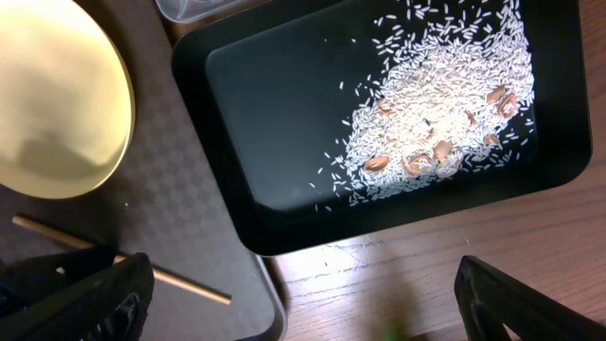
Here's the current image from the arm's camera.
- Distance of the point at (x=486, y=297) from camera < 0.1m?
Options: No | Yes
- Yes
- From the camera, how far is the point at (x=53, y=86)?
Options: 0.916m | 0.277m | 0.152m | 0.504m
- 0.277m
